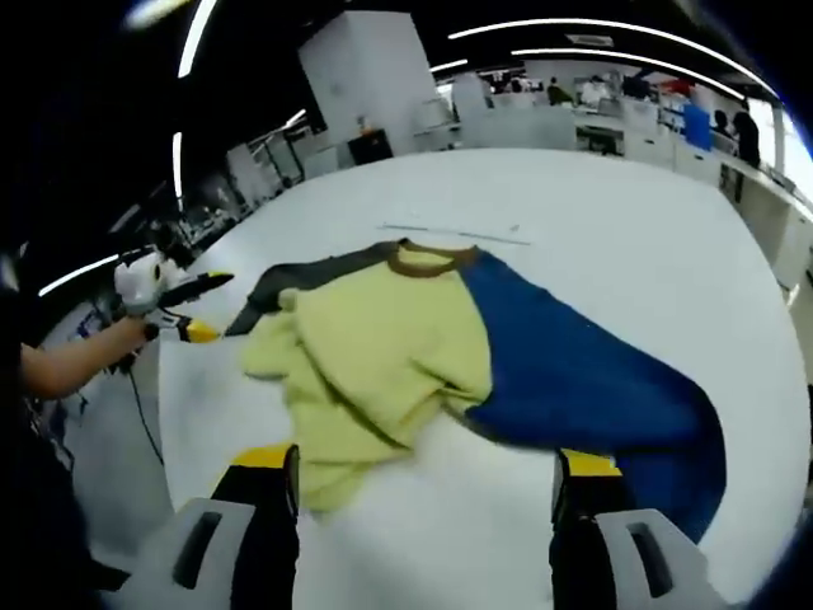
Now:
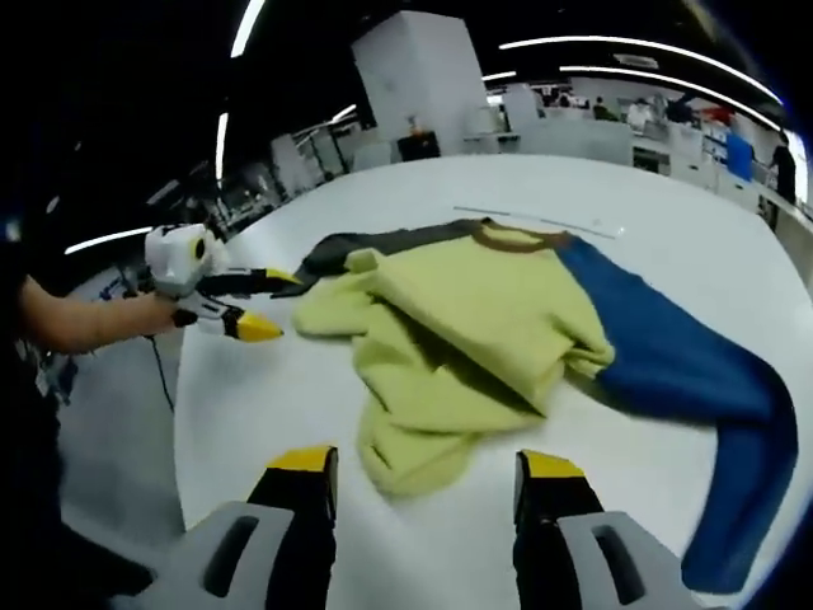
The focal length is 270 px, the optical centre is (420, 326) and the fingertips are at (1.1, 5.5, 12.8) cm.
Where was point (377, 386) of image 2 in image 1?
[298, 423]
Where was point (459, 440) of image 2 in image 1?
[350, 468]
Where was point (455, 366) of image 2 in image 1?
[351, 404]
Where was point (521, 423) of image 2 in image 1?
[393, 455]
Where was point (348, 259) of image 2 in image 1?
[280, 298]
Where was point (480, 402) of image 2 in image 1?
[365, 436]
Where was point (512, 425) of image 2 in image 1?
[386, 456]
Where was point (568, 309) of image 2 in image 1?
[458, 338]
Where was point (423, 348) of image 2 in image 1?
[328, 387]
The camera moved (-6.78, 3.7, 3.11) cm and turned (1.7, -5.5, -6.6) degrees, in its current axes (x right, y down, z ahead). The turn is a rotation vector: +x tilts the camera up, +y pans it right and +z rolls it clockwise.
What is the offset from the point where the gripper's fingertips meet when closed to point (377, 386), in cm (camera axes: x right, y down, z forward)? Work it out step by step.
Same point in image 1: (298, 423)
Lens distortion: too large to triangulate
Depth by eye ≈ 18.7 cm
Right of the camera = (x - centre x) · depth / focal length = (377 - 420) · 18.7 / 270 = -3.0 cm
Down from the camera = (y - centre y) · depth / focal length = (386 - 326) · 18.7 / 270 = 4.2 cm
From the fingertips = (right, down, depth) - fingertips = (-3.0, 4.2, 18.7) - (1.1, 5.5, 12.8) = (-4.1, -1.3, 5.9) cm
Would closing now pinch that exact spot? no
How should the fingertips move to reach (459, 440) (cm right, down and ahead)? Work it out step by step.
Same point in image 1: (350, 468)
Lens distortion: too large to triangulate
Depth by eye ≈ 14.4 cm
Right of the camera ≈ 2.2 cm
Down from the camera ≈ 6.5 cm
From the fingertips = (right, down, depth) - fingertips = (2.2, 6.5, 14.4) - (1.1, 5.5, 12.8) = (1.1, 1.0, 1.6) cm
Would closing now pinch that exact spot? no
